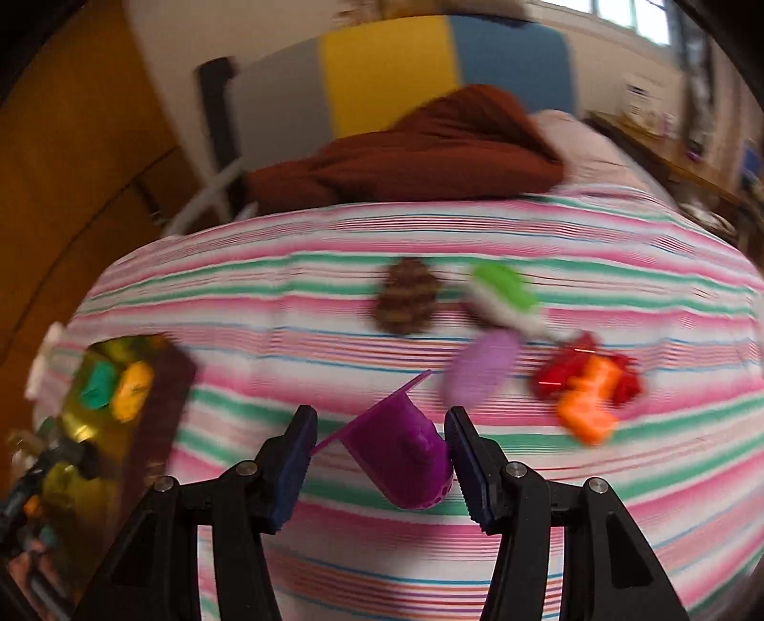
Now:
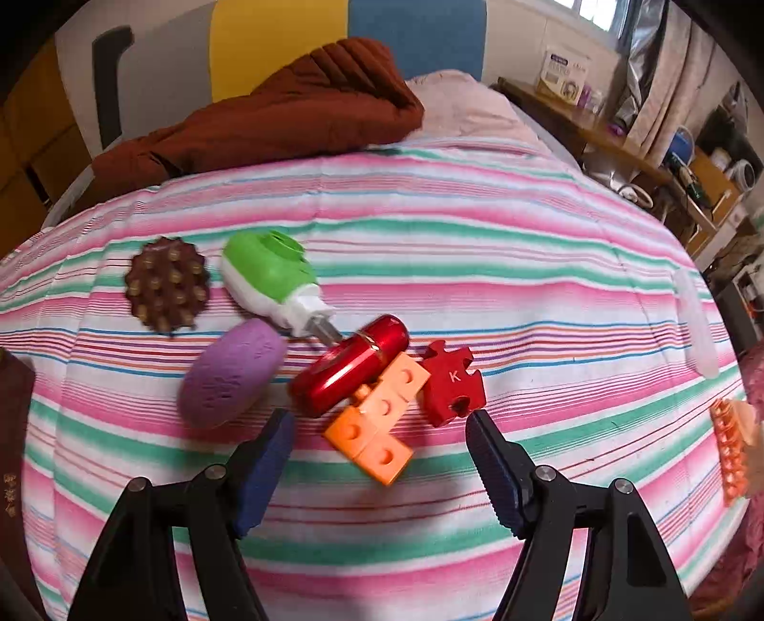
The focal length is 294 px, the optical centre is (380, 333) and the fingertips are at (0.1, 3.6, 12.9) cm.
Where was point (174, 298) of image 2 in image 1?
[420, 308]
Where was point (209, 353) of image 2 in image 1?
[466, 353]
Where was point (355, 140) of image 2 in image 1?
[515, 187]
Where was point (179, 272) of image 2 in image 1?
[426, 287]
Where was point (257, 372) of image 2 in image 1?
[509, 367]
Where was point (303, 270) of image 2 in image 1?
[529, 295]
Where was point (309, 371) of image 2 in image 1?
[546, 367]
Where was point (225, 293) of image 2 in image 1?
[456, 308]
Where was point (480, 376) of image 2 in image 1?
[634, 375]
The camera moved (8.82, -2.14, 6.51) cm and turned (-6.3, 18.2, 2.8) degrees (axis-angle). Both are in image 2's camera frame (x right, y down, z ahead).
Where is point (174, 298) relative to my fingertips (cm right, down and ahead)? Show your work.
Match in image 1: (420, 308)
Lens distortion: too large to triangulate
Estimated depth ≈ 15.0 cm
Right of the camera ≈ -12.9 cm
Down from the camera ≈ -2.2 cm
Offset = (right, down, depth) - fingertips = (-12.9, -2.2, 15.0) - (0.1, 3.6, 12.9) = (-13.0, -5.8, 2.1) cm
Would closing now pinch that exact spot? no
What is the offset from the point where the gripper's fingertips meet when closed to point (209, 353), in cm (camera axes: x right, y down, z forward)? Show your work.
Match in image 1: (466, 353)
Lens distortion: too large to triangulate
Estimated depth ≈ 14.1 cm
Right of the camera ≈ -9.3 cm
Down from the camera ≈ 1.1 cm
Offset = (right, down, depth) - fingertips = (-9.3, 1.1, 14.1) - (0.1, 3.6, 12.9) = (-9.4, -2.5, 1.2) cm
Would closing now pinch that exact spot? no
